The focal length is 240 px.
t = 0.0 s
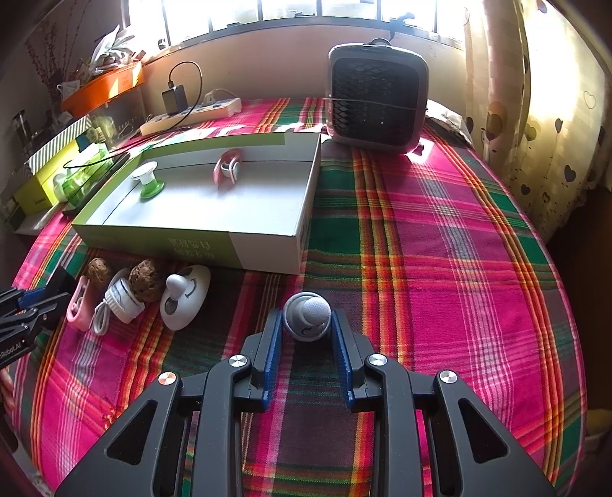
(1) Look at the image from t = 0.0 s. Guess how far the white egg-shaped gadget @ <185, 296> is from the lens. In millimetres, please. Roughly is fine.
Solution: 117
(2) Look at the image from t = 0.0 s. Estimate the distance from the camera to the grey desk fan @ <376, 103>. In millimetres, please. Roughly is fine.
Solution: 200
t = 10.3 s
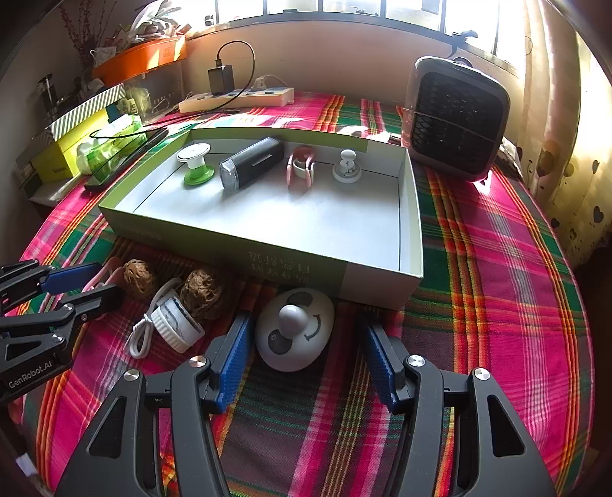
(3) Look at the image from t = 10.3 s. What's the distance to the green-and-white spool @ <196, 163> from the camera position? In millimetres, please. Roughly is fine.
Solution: 190
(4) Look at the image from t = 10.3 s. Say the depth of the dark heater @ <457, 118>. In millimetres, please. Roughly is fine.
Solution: 169
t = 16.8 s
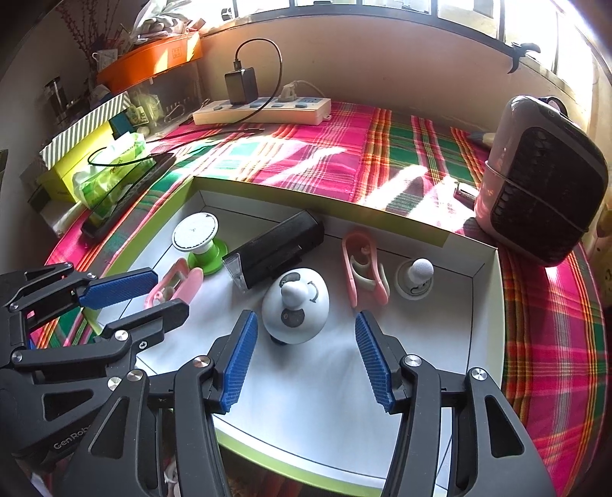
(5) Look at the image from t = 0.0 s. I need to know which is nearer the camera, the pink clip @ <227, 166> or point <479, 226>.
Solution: point <479, 226>
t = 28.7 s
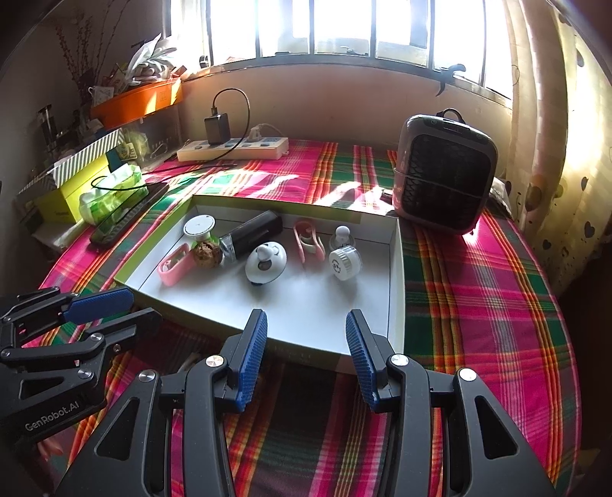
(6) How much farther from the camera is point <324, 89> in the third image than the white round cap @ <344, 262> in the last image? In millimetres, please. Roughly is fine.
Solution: 204
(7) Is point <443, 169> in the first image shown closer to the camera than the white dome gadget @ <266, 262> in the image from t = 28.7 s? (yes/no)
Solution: No
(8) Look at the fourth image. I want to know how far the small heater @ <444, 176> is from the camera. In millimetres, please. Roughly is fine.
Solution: 207
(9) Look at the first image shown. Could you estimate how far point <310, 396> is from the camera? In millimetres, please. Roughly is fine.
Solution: 102
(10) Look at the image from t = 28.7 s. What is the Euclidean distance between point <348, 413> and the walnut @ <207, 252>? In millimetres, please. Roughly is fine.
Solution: 174
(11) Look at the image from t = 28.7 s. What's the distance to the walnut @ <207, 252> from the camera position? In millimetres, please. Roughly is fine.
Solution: 201
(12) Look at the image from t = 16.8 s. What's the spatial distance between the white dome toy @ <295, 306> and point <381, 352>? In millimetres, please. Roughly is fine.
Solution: 51
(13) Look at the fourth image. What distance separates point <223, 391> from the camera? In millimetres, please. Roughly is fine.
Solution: 66
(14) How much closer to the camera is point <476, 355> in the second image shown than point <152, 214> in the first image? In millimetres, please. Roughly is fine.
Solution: 92
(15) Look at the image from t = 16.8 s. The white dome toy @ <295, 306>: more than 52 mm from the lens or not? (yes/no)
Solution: Yes
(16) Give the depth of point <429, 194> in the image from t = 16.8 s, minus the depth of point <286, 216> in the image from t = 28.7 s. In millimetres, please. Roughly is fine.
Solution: -49
